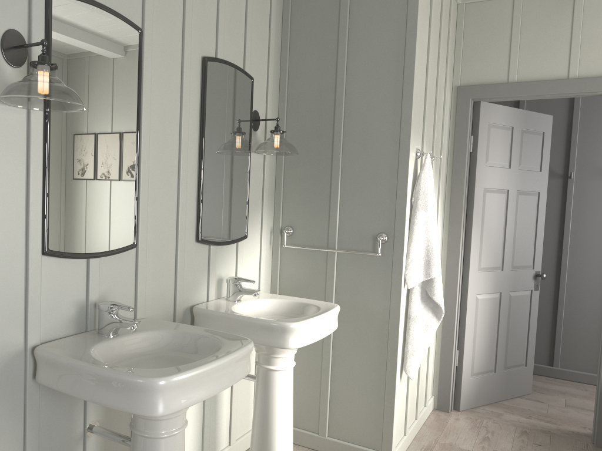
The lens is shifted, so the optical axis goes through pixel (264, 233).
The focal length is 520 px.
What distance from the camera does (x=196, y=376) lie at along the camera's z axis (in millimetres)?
1496

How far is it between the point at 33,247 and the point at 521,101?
4198 millimetres

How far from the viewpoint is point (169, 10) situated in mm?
2110

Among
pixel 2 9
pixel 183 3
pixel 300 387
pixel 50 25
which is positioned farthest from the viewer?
pixel 300 387

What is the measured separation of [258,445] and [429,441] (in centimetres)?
125

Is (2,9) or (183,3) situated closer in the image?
(2,9)

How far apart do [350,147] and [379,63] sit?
1.47 ft

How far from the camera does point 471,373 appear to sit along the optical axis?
3.59 metres

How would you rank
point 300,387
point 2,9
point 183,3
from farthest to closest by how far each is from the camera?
point 300,387 > point 183,3 > point 2,9

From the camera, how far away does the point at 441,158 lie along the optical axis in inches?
129

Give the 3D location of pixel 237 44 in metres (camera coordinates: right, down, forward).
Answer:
(-0.13, -0.93, 2.55)

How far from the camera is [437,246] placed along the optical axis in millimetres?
2726

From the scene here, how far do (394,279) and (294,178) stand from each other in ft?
2.57

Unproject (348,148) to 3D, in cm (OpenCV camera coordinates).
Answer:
(45, -46, 277)

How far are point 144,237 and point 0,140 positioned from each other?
2.23 feet

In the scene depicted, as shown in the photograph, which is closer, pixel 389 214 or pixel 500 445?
pixel 389 214

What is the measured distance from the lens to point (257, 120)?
2.74m

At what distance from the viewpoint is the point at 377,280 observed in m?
2.72

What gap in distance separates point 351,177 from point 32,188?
1663 mm

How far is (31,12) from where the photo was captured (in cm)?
157

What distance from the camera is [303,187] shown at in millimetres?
2910

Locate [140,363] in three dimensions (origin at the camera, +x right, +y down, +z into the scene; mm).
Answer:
(-422, 443, 1767)

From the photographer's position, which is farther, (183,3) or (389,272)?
(389,272)
